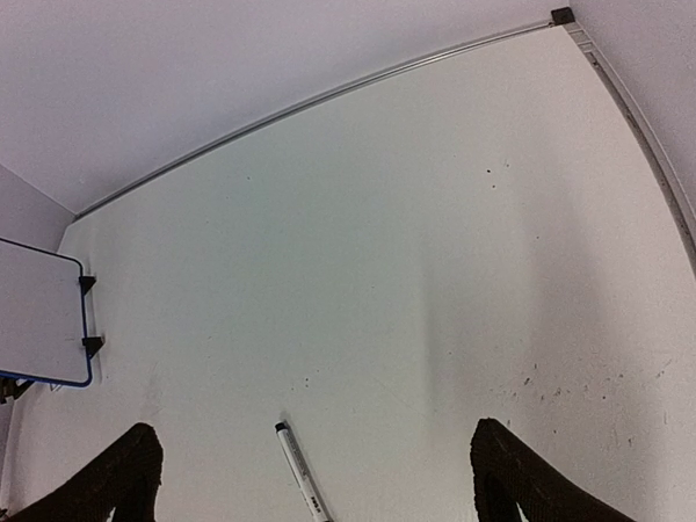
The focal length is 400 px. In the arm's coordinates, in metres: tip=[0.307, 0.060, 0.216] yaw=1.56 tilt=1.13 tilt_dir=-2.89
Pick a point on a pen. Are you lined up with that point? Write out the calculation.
Pen: pixel (295, 451)
Where the gripper would land if lowered straight down: (465, 458)
Error right in the picture ~ -0.148 m
Error up in the picture ~ 0.019 m
Picture right, in the arm's axes = (cos(yaw), sin(yaw)) = (cos(1.56), sin(1.56)) = (0.011, 1.000)
Picture up, in the arm's axes = (-sin(yaw), cos(yaw)) = (-1.000, 0.011)
Move = error right * picture right + error up * picture up = -0.148 * (0.011, 1.000) + 0.019 * (-1.000, 0.011) = (-0.021, -0.148) m
Goal = tip + move = (0.307, 0.060) + (-0.021, -0.148) = (0.286, -0.088) m
Length of the move = sqrt((-0.021)**2 + (-0.148)**2) = 0.149 m
Lined up (within 0.02 m)? 0.149 >= 0.02, so no
